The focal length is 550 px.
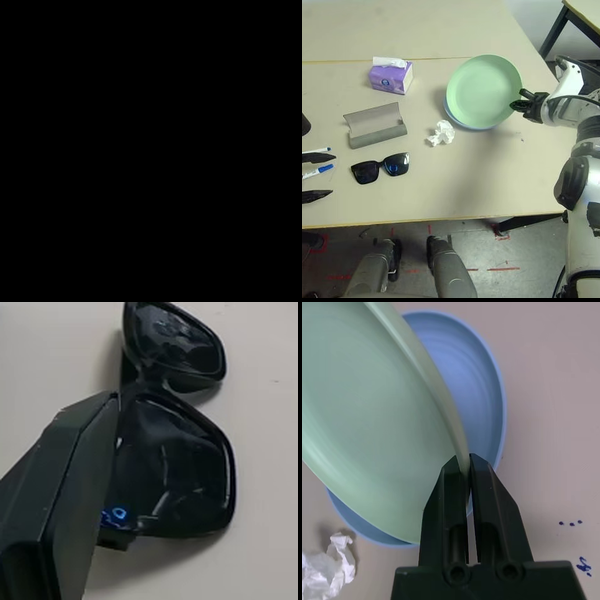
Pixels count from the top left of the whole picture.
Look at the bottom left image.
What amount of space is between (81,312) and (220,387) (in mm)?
95

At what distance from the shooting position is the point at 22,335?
11.43 inches

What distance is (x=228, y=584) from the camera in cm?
19.8

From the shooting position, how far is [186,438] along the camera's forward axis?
0.222 m

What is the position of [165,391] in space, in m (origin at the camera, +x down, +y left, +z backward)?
(-0.025, -0.007, -0.231)

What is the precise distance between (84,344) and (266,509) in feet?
0.435

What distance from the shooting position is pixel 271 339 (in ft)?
0.966

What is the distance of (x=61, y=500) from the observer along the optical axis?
0.299 feet

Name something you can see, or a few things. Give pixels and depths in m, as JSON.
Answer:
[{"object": "sunglasses", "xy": [171, 410], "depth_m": 0.227}]

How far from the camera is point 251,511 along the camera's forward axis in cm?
21.8

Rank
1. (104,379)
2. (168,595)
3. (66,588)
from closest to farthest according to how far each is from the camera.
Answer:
(66,588) < (168,595) < (104,379)

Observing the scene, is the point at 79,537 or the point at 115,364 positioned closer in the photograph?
the point at 79,537

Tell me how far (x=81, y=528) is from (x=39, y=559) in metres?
0.019

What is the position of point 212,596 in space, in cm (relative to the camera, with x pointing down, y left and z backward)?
(5.0, -2.3, -19.5)

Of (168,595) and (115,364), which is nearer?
(168,595)

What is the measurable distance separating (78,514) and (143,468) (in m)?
0.106

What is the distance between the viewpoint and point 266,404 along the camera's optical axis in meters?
0.260

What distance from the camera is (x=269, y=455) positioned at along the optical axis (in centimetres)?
23.7
